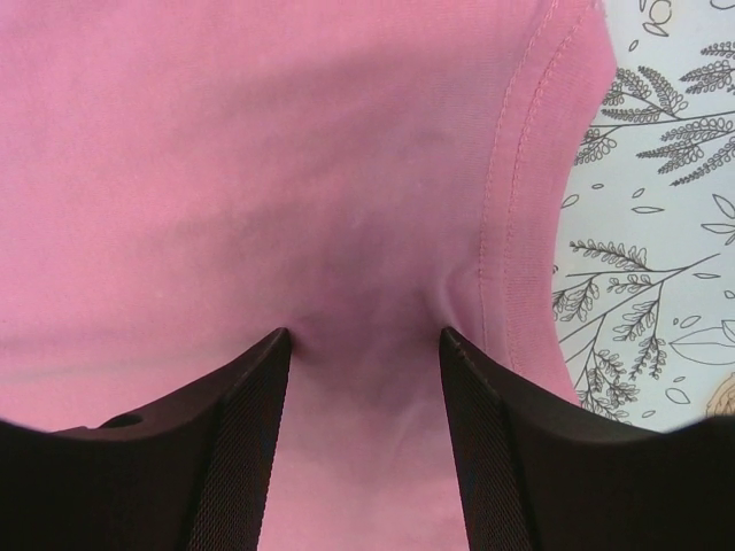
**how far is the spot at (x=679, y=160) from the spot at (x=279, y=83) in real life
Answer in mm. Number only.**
120

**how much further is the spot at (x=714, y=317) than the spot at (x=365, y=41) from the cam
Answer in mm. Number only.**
21

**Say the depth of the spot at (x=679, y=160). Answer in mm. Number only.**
132

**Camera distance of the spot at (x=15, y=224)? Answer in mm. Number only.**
147

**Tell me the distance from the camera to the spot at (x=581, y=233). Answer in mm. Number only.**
140

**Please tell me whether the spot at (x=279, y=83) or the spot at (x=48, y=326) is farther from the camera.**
spot at (x=48, y=326)

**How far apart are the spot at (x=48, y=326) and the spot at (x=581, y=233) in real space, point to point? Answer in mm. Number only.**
184

